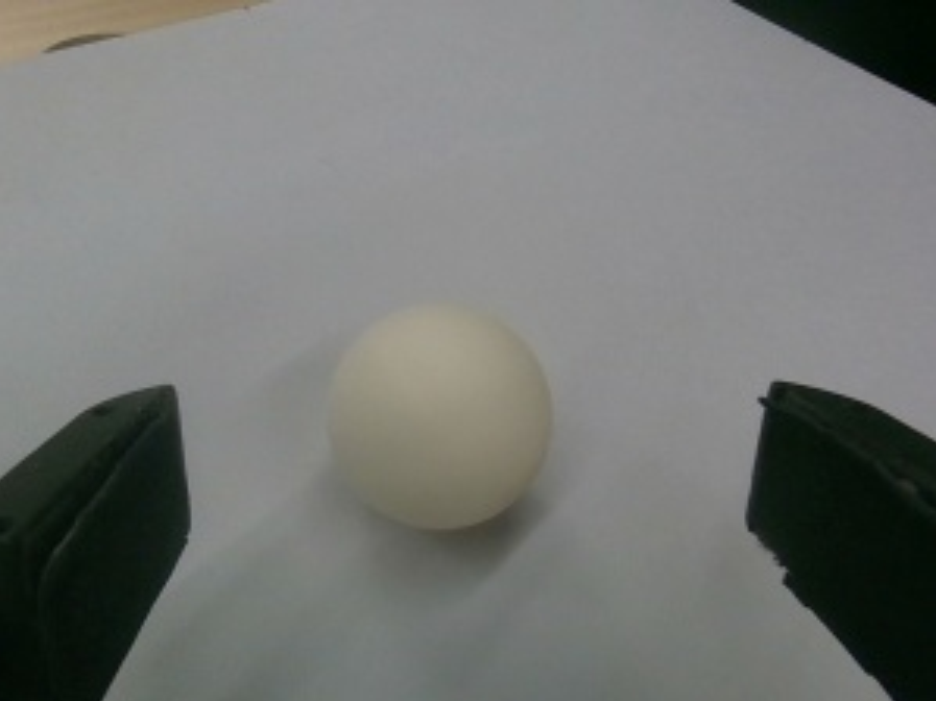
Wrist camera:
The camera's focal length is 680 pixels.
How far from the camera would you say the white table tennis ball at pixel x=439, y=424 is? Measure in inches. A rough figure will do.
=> About 4 inches from the camera.
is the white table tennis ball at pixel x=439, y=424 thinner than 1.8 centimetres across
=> no
